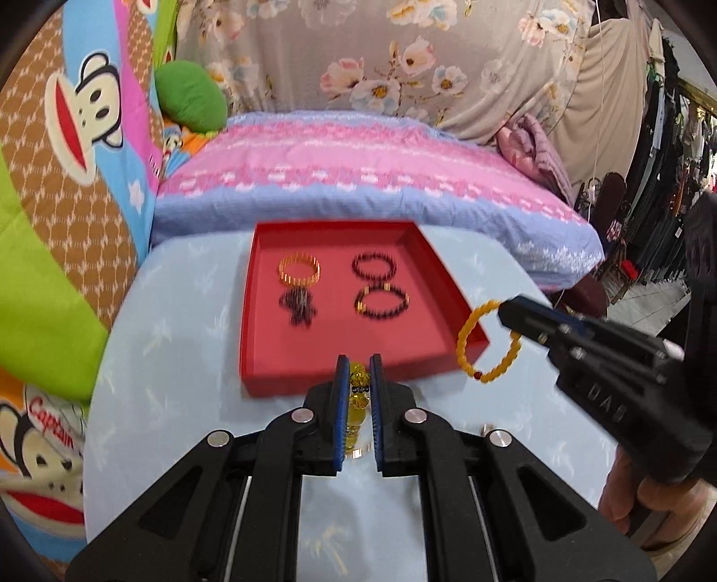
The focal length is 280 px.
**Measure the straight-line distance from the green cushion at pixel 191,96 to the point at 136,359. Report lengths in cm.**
Somewhere around 79.7 centimetres.

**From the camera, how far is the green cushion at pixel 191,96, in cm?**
It's about 57.0 centimetres away.

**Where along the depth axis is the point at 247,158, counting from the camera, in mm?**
Maybe 576 millimetres.

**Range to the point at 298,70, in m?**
Estimated at 0.826 metres.

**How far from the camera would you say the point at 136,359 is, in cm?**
Close to 23.3 centimetres.

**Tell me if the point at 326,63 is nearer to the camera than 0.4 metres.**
No.

